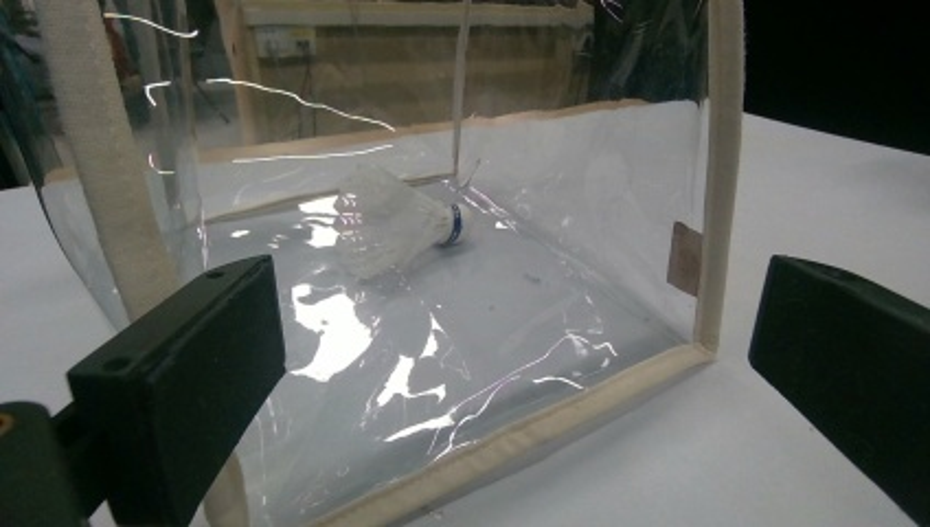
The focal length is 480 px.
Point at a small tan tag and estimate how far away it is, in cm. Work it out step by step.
Location: (687, 258)
Edge pixels: (681, 289), (688, 226)
Size in pixels = √((688 − 681)² + (289 − 226)²) = 63 px
Actual size ≈ 2.9 cm
Distance from the camera = focal length × actual size ÷ size in pixels = 480 × 2.9 ÷ 63 = 22.1 cm
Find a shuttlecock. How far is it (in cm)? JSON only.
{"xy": [402, 225], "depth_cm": 31.8}
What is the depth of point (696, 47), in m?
0.176
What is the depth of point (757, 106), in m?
0.921
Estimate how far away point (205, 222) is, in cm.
30.8
